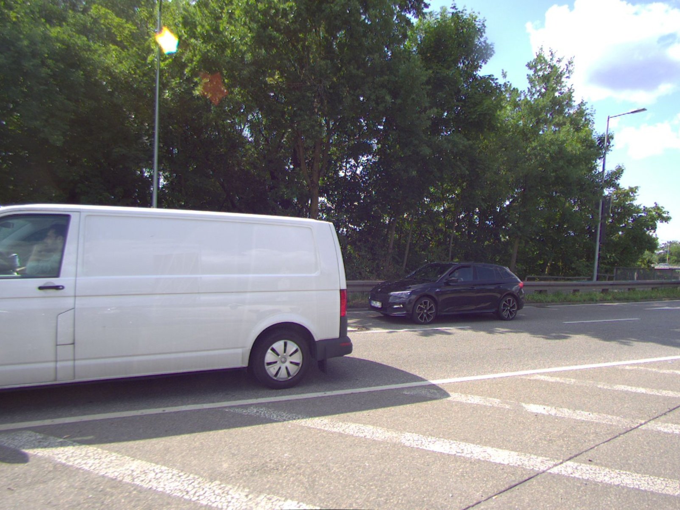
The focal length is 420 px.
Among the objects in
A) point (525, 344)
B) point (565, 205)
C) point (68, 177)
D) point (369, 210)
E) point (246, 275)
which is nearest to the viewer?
point (246, 275)

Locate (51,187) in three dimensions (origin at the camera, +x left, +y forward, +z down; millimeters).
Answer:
(9281, 13224, -2095)

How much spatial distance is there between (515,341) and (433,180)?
794 centimetres

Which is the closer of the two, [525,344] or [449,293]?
[525,344]

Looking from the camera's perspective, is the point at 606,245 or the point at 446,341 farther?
the point at 606,245

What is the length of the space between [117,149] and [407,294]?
9495 millimetres

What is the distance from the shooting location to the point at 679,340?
27.2 ft

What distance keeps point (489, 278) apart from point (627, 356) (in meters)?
4.31

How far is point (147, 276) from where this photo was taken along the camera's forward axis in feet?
13.4

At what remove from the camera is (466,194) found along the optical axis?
16.1 meters

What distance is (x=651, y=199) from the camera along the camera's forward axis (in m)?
24.6

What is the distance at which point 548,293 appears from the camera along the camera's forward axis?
16.0 meters

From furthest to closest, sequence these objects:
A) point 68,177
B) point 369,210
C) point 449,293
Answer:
point 369,210 → point 68,177 → point 449,293

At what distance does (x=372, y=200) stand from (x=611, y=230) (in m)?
17.3

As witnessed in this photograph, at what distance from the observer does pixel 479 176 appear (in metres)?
15.6

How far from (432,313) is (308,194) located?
7.58 m

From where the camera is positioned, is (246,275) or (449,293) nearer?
(246,275)

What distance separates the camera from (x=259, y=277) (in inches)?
180

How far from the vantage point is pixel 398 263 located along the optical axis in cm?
1920

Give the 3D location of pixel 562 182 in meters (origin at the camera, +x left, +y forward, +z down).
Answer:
(-10.08, 19.25, -3.14)

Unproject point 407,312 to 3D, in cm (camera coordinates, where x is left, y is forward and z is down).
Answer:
(-182, 1134, 149)

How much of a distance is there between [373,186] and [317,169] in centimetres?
229

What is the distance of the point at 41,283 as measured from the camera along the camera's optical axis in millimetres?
3720
